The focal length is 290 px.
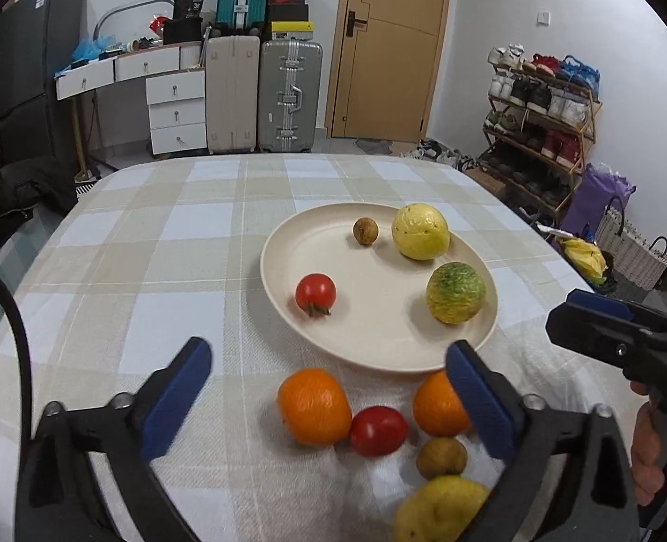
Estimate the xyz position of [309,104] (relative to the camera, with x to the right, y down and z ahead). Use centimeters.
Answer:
(-16.3, -113.5, 172.3)

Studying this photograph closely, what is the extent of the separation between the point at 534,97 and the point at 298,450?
2.071 meters

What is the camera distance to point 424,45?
2.200 meters

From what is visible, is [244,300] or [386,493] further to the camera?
[244,300]

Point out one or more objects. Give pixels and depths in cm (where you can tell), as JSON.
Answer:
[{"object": "cream plate", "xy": [336, 339], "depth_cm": 23.2}, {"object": "checked cloth", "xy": [149, 254], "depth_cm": 28.2}, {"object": "brown longan", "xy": [441, 457], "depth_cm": 13.7}, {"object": "small tomato", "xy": [316, 293], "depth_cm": 22.9}, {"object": "green-yellow fruit", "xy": [455, 293], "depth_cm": 22.7}, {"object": "yellow fruit", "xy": [434, 516]}]

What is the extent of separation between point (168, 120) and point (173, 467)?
6.655 ft

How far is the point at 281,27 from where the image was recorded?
1.433 meters

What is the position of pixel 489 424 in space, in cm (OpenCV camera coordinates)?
(4.8, 4.8, 7.0)

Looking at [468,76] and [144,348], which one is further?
[468,76]

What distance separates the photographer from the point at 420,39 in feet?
7.041

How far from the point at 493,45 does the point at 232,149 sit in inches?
98.53

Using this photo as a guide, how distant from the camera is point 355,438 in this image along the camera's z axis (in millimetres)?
151

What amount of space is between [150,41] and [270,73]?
1025mm

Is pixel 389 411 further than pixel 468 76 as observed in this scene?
No

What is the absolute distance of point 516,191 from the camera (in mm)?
1641

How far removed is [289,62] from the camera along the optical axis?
1.484 meters

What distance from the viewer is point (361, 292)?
10.87 inches

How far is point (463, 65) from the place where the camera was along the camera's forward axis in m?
2.175
